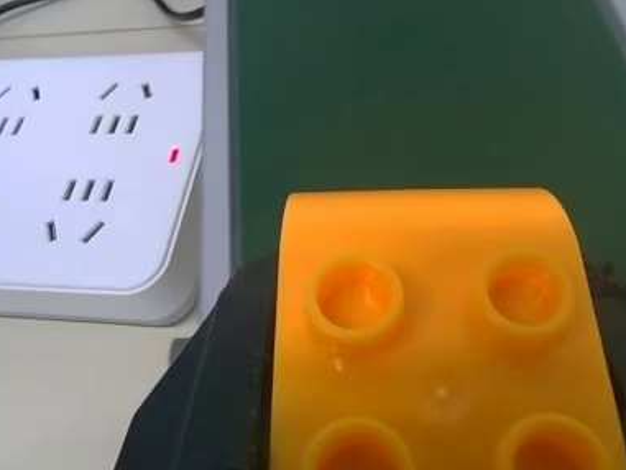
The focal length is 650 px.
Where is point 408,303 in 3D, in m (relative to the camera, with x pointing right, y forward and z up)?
(0.010, 0.068, -0.007)

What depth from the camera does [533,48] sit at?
0.452 feet

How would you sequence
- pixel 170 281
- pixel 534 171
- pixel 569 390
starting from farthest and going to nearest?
pixel 170 281 > pixel 534 171 > pixel 569 390

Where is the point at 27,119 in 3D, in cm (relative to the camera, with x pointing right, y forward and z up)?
(-10.0, 23.0, 4.1)

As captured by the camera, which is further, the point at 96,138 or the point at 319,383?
the point at 96,138

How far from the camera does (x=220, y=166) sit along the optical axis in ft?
0.445

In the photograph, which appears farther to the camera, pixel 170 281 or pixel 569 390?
pixel 170 281

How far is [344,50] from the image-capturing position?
0.147 meters

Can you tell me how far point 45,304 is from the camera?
0.656 ft

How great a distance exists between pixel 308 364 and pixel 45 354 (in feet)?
0.528

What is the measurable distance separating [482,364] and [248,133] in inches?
3.45

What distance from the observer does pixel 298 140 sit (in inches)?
5.33

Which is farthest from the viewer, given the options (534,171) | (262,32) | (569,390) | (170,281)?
(170,281)

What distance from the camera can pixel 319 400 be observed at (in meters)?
0.064

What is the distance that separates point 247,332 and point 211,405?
1.1 centimetres

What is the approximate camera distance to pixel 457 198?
7.6 centimetres

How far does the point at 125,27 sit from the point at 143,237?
0.138m

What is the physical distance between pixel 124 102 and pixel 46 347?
0.084 m

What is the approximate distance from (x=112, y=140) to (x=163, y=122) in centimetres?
1.8

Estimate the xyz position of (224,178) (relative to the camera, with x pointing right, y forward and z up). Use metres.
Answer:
(-0.018, 0.133, 0.012)

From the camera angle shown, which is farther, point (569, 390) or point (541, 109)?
point (541, 109)

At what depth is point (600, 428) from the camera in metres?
0.061

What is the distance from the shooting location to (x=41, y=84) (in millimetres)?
239
